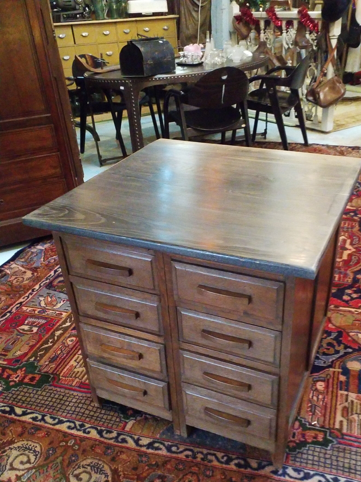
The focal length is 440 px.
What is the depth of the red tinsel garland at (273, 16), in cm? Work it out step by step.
Opposite edges: (268, 7), (279, 27)
True size ~ 26.1 cm
Size in pixels = sqrt((279 - 268)**2 + (27 - 7)**2) = 23 px
Depth = focal length * true size / size in pixels = 440 * 26.1 / 23 = 499.3 cm
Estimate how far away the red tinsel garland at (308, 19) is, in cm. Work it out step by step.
Opposite edges: (298, 8), (318, 33)
True size ~ 33.5 cm
Size in pixels = sqrt((318 - 298)**2 + (33 - 8)**2) = 32 px
Depth = focal length * true size / size in pixels = 440 * 33.5 / 32 = 460.6 cm
